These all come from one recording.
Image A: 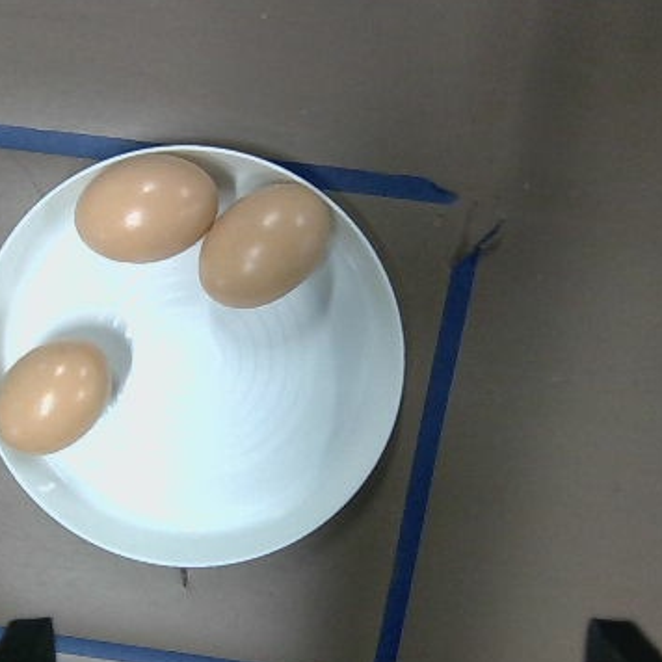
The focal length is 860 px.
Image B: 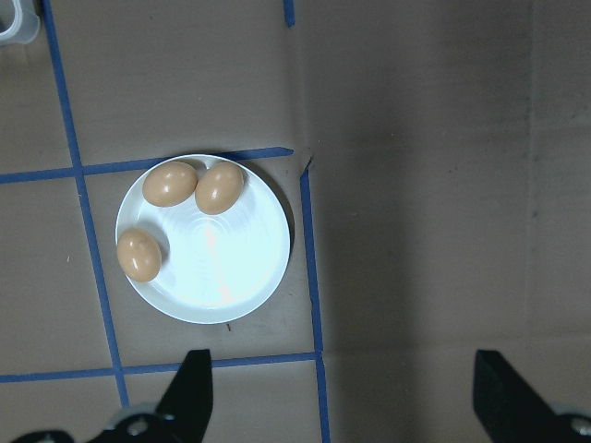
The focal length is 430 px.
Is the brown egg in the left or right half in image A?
Left.

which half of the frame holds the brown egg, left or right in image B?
Left.

